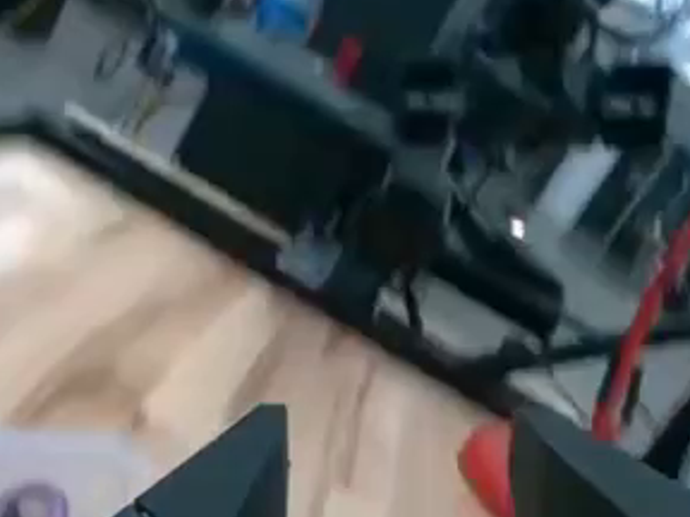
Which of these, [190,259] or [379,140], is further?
[379,140]

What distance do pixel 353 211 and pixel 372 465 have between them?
0.29 metres

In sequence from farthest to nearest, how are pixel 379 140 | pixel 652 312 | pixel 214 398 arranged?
pixel 379 140, pixel 652 312, pixel 214 398

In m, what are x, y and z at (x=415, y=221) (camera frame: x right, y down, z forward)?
(0.068, -0.035, 0.755)

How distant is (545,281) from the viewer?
112.6 cm

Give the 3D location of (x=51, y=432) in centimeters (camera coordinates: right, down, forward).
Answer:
(-15.4, 9.1, 39.9)

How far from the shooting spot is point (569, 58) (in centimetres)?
54.3

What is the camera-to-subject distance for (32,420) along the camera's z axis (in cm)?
39.9

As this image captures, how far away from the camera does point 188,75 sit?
112.9cm

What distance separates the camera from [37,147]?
2.454 feet

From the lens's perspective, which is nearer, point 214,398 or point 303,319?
point 214,398

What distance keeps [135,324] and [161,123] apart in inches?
25.15

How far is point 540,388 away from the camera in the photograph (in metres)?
0.86

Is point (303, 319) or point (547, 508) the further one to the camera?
point (303, 319)

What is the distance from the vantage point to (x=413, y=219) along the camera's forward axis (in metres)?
0.76

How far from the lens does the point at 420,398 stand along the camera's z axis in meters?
0.72

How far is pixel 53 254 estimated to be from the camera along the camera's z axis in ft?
1.90

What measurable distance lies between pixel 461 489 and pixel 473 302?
21.26 inches

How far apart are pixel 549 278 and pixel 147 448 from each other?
80.8 cm

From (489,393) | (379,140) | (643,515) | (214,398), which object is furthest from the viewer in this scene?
(379,140)

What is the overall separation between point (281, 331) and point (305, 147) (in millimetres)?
491

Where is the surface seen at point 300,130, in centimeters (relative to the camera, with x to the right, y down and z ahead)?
(-6.4, -18.1, 111.6)

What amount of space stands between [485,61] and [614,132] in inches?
4.25
